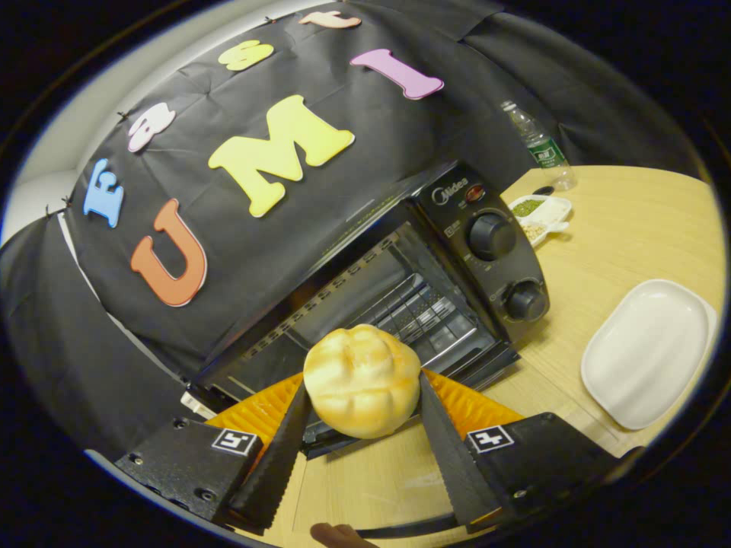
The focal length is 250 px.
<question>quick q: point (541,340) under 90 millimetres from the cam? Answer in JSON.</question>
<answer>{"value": false}</answer>
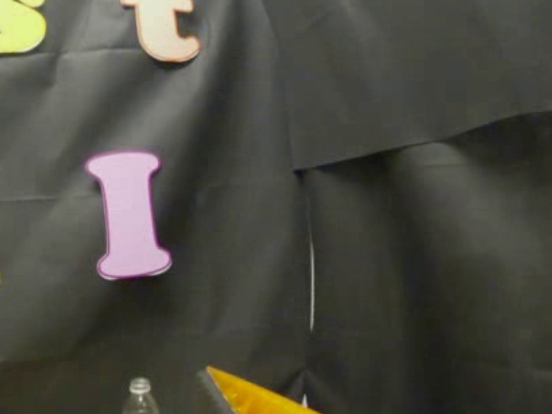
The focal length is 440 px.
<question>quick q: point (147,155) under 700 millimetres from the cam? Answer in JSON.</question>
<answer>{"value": false}</answer>
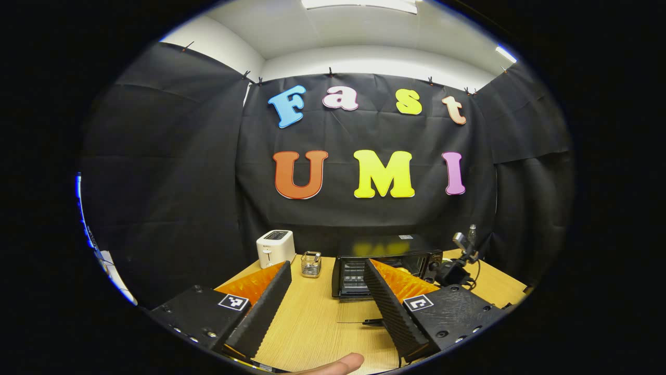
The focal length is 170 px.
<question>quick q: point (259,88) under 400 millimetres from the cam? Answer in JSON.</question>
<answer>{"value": false}</answer>
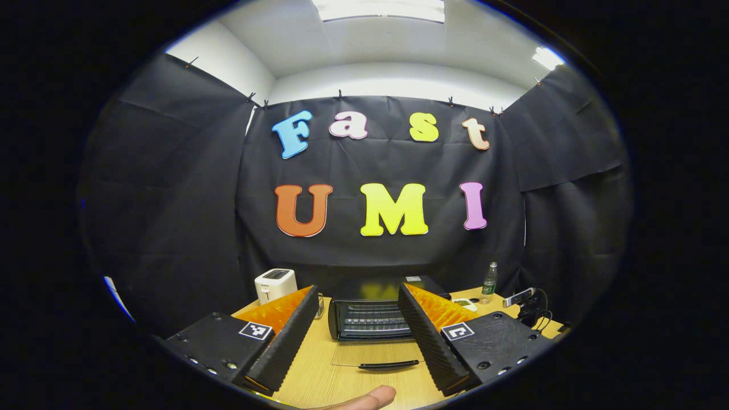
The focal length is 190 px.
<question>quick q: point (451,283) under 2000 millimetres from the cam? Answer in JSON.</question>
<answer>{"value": true}</answer>
